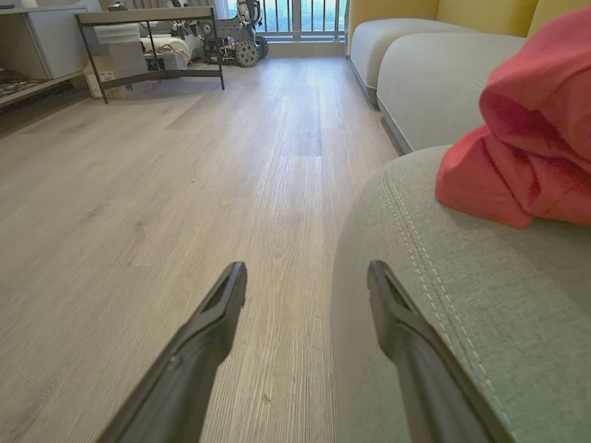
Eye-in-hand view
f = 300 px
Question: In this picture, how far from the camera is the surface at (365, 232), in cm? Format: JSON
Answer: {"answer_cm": 26.4}

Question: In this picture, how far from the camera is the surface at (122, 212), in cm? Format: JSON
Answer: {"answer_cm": 87.9}

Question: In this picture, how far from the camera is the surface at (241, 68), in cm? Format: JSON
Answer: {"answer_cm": 274.5}

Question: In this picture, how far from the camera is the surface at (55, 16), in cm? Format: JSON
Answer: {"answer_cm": 164.6}

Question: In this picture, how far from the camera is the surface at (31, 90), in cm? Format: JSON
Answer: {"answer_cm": 155.8}

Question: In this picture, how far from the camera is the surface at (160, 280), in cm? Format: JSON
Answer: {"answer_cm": 65.4}

